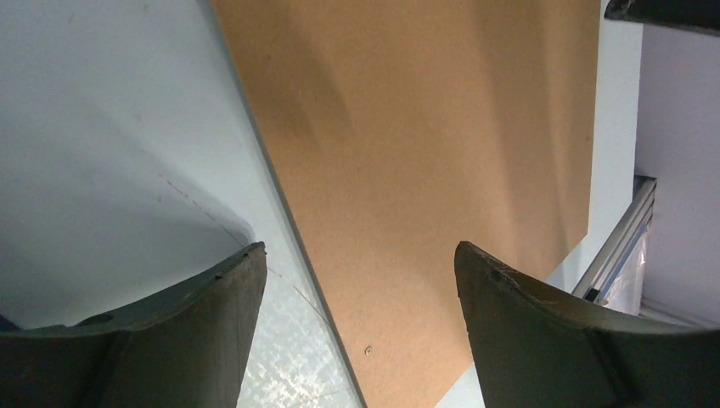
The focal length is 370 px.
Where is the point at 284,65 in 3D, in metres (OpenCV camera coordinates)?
(-0.030, -0.053, 0.139)

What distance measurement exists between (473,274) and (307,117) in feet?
0.290

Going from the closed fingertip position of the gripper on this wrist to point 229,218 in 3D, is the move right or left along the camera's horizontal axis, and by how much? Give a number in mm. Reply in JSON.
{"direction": "left", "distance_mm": 50}

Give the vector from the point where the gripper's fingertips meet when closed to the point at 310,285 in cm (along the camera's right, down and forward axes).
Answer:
(-2.3, 1.9, 2.4)

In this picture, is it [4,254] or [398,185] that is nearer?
[4,254]

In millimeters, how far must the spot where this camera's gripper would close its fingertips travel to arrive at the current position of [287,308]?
48

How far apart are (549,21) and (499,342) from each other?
0.238 m

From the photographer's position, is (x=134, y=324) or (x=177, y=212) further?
(x=177, y=212)

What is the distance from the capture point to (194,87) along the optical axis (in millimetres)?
123

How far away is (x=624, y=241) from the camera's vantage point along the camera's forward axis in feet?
1.645

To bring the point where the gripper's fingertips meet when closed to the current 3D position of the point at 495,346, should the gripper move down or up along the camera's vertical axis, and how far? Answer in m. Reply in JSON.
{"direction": "down", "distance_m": 0.021}

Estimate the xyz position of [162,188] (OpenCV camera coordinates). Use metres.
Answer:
(-0.068, -0.005, 0.123)

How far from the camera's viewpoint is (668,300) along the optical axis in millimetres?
655

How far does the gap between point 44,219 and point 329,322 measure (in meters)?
0.124

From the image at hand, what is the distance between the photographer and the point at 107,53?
10.6 cm

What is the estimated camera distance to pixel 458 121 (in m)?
0.211

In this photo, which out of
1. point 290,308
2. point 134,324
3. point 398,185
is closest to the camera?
point 134,324

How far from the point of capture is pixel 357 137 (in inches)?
6.64

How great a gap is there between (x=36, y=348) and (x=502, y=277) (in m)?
0.098

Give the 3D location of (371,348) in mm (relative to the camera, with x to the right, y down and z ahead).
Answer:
(5, 83, 210)

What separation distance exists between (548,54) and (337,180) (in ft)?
0.637

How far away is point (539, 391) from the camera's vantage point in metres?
0.079

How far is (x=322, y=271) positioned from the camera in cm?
17.3

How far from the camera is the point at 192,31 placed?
118 millimetres

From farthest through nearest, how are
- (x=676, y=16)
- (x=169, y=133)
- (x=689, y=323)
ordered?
(x=689, y=323)
(x=676, y=16)
(x=169, y=133)

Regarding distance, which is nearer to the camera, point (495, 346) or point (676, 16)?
point (495, 346)
